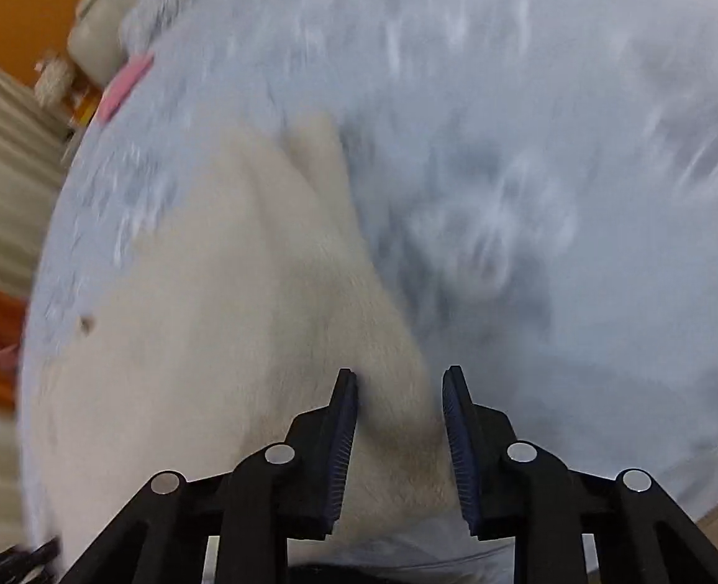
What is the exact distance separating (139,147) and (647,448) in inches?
27.26

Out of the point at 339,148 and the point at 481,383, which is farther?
the point at 339,148

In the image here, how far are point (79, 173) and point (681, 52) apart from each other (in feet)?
3.97

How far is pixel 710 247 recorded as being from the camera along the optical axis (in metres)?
0.11

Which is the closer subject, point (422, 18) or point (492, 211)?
point (492, 211)

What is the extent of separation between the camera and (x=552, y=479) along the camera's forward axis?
0.06 m

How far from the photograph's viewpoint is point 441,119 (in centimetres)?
20.5

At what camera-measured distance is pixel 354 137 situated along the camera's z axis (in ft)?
0.78

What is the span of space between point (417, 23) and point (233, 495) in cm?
32.6

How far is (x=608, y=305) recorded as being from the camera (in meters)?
0.13

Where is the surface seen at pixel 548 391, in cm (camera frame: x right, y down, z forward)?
(7.2, 3.9, 13.1)

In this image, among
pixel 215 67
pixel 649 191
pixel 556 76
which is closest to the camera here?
pixel 649 191

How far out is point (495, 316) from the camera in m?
0.15

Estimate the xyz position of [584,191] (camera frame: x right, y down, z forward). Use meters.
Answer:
(0.100, -0.045, 0.147)

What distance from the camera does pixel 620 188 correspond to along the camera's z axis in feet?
0.45

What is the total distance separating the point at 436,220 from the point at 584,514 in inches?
5.86

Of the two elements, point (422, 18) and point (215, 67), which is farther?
point (215, 67)

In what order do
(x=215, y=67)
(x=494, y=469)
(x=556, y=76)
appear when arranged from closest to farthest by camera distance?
(x=494, y=469) < (x=556, y=76) < (x=215, y=67)

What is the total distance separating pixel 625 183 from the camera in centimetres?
13.7

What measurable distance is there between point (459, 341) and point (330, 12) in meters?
0.39

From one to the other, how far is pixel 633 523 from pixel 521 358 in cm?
9.6

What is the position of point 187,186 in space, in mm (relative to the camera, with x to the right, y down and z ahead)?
(-170, -102, 343)

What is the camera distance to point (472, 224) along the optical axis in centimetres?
17.2
